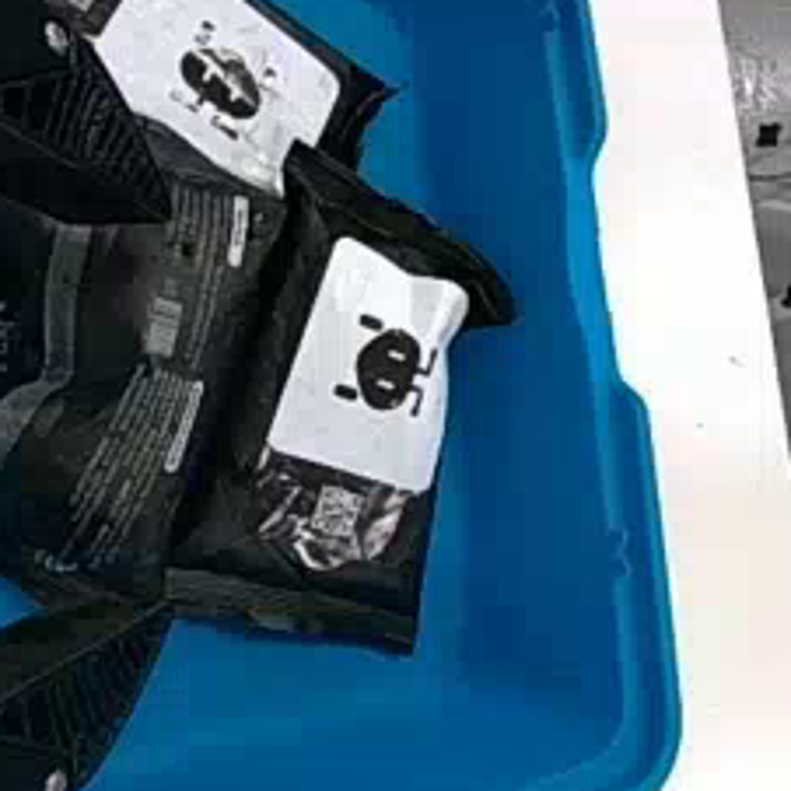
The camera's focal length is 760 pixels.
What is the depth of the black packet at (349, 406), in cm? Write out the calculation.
Real span ≈ 13.2 cm
Edges: (283, 629), (409, 210)
Apparent span = √((409 − 283)² + (629 − 210)²) = 438 px
Distance = focal length × real span / apparent span = 760 × 13.2 / 438 = 22.9 cm
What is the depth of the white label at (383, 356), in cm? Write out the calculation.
Real span ≈ 6.0 cm
Edges: (346, 469), (410, 277)
Apparent span = √((410 − 346)² + (469 − 277)²) = 202 px
Distance = focal length × real span / apparent span = 760 × 6.0 / 202 = 22.6 cm
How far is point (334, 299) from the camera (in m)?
0.212
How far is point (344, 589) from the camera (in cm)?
23.0
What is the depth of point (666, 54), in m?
0.394
